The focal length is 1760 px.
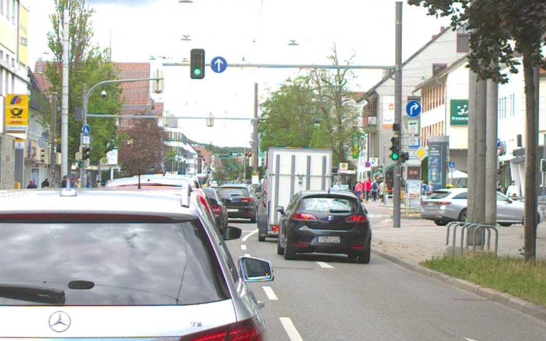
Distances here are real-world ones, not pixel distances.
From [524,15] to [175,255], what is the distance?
20.8 m

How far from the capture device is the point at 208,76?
6041cm

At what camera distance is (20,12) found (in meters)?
77.3

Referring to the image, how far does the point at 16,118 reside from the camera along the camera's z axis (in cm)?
7686

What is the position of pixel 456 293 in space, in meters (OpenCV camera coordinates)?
(2.68, 1.79, 25.87)

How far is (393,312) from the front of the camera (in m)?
20.9

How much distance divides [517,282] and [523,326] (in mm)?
5662

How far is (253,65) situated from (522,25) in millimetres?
33620

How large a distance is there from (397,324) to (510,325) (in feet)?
4.85

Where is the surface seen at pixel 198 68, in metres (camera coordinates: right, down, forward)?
(-2.56, -3.49, 60.83)

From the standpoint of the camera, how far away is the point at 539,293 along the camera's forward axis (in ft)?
77.7

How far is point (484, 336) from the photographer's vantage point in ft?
60.2

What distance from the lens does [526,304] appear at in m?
22.9

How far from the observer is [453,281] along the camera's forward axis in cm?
2884

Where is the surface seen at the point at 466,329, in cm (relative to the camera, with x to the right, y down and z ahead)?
(208, 171, 1894)

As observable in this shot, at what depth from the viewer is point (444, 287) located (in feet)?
89.3
